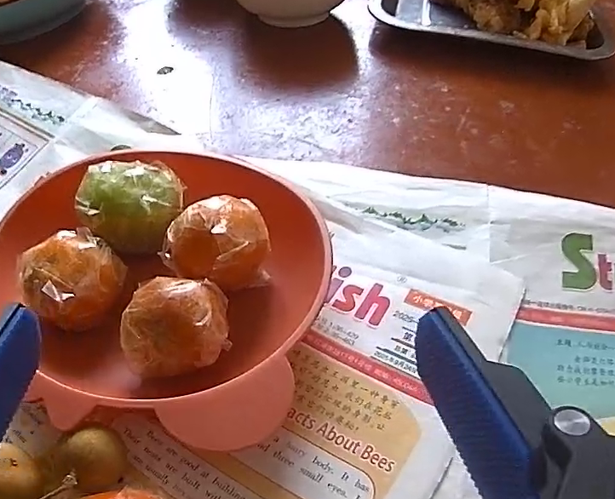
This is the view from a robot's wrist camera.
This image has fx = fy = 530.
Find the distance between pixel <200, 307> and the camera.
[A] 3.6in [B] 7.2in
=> B
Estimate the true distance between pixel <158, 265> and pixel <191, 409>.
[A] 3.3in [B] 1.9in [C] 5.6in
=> A
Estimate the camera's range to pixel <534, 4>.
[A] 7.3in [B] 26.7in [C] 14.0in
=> C
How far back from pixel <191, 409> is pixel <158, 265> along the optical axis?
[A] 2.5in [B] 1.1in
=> A
